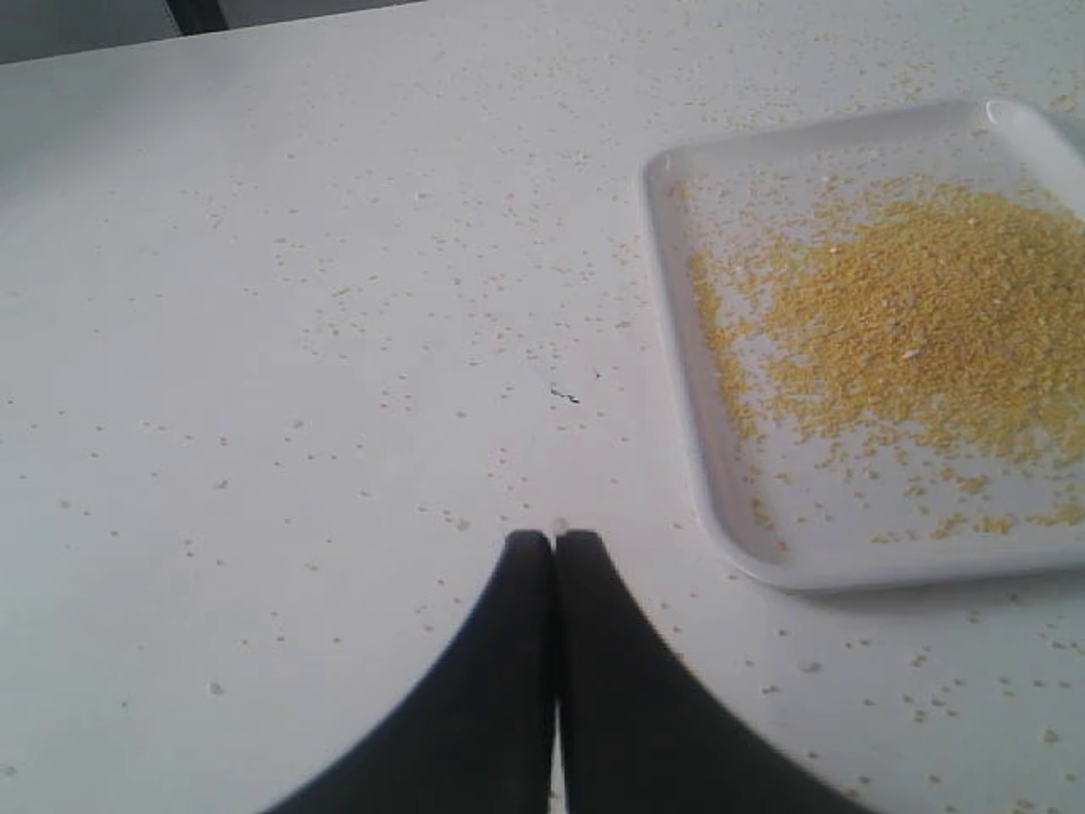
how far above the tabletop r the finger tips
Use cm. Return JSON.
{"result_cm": 13.0}
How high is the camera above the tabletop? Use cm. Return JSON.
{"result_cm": 23.5}
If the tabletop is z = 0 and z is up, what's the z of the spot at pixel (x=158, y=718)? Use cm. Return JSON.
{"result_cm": 0.0}
